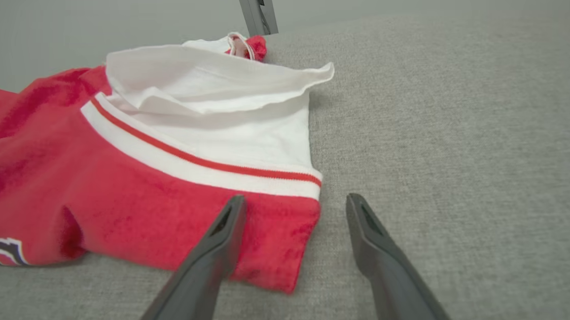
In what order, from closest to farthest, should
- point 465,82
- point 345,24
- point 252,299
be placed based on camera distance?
point 252,299 < point 465,82 < point 345,24

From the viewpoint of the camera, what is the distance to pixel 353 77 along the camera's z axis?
189mm

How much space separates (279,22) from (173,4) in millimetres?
227

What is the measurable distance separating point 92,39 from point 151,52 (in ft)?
2.05

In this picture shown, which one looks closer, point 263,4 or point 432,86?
point 432,86

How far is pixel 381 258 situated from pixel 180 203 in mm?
95

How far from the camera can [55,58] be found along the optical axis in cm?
63.6

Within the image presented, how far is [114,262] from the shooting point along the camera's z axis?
116 millimetres

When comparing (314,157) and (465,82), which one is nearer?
(314,157)

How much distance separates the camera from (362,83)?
0.591ft

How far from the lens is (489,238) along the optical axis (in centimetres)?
9.3

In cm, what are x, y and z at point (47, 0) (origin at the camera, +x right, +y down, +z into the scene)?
(-51.1, -34.5, 54.8)

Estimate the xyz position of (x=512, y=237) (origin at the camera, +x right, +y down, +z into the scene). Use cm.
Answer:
(9.0, 3.0, 9.1)

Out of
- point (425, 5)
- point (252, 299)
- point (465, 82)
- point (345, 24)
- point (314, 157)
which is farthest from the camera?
point (425, 5)

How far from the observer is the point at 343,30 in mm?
269

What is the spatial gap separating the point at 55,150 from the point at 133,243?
10.6 centimetres

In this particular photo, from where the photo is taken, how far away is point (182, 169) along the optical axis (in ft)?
0.44

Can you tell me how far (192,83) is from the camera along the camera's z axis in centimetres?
16.0

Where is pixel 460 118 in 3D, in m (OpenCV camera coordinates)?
(0.099, -0.024, 0.140)

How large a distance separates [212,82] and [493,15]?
10.85 inches

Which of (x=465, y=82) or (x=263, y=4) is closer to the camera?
(x=465, y=82)

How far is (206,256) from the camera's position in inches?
2.88

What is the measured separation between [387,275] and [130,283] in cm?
10.7
